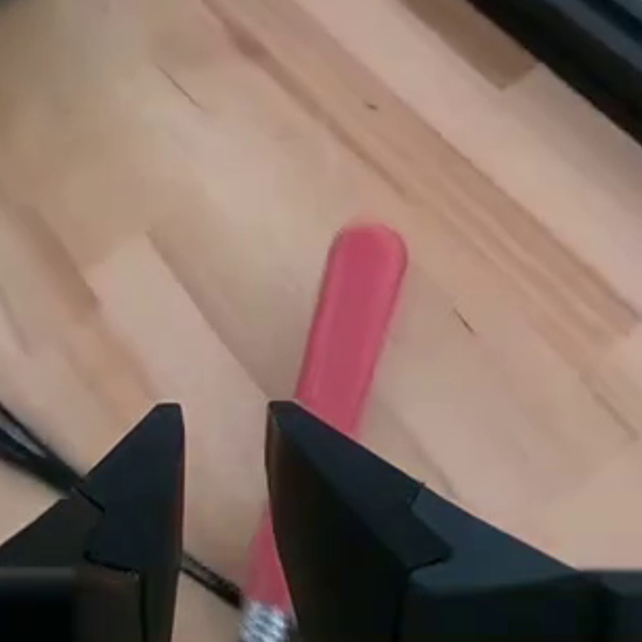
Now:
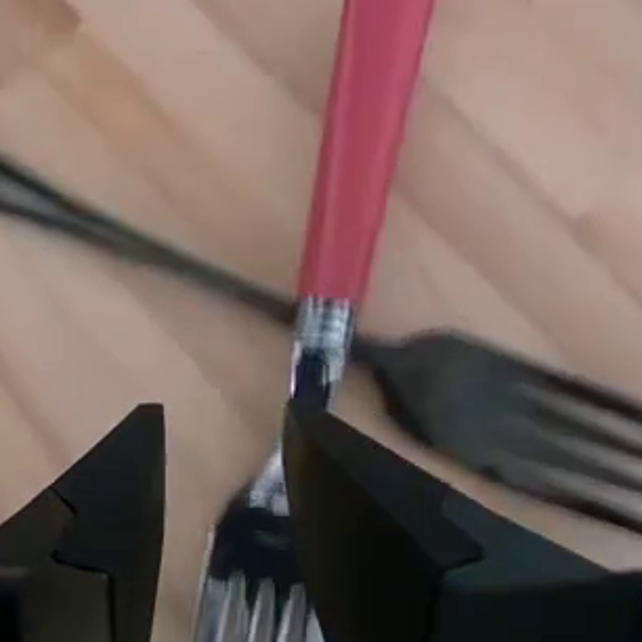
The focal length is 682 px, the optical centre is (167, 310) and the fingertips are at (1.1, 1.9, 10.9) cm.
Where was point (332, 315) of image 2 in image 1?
[271, 621]
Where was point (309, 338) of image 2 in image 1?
[251, 635]
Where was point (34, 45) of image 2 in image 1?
[59, 320]
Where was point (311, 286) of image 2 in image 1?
[254, 589]
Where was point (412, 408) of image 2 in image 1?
out of view
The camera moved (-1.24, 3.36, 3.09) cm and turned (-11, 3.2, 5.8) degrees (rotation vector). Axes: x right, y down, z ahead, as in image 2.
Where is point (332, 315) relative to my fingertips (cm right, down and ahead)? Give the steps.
Match in image 1: (271, 621)
Lens distortion: small
With the camera's turn undone = (271, 621) rotated by (11, -3.2, -5.8) degrees = (249, 463)
Shift in y = 463 - 315 = 148 px
Pixels from centre = 463 - 310 = 153 px
Depth = (focal length · move down - pixels from centre · move ahead) / shift = (682 · 3.36 - 153 · 3.09) / 148 = (2291.52 - 472.77) / 148 = 1818.75 / 148 = 12.3 cm
Right of the camera = (x - centre x) · depth / focal length = (332 - 167) · 12.3 / 682 = 3.0 cm
Down from the camera = (y - centre y) · depth / focal length = (315 - 310) · 12.3 / 682 = 0.1 cm
From the fingertips = (right, down, depth) - fingertips = (3.0, 0.1, 12.3) - (1.1, 1.9, 10.9) = (1.9, -1.8, 1.4) cm
Between the fingers? no
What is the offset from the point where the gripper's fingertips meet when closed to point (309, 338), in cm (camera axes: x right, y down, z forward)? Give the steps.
Match in image 1: (251, 635)
Lens distortion: small
With the camera's turn undone = (251, 635) rotated by (11, -3.2, -5.8) degrees = (232, 478)
Shift in y = 478 - 338 = 140 px
Pixels from centre = 478 - 310 = 168 px
Depth = (focal length · move down - pixels from centre · move ahead) / shift = (682 · 3.36 - 168 · 3.09) / 140 = (2291.52 - 519.12) / 140 = 1772.4 / 140 = 12.7 cm
Right of the camera = (x - centre x) · depth / focal length = (309 - 167) · 12.7 / 682 = 2.6 cm
Down from the camera = (y - centre y) · depth / focal length = (338 - 310) · 12.7 / 682 = 0.5 cm
From the fingertips = (right, down, depth) - fingertips = (2.6, 0.5, 12.7) - (1.1, 1.9, 10.9) = (1.5, -1.4, 1.8) cm
Between the fingers? no
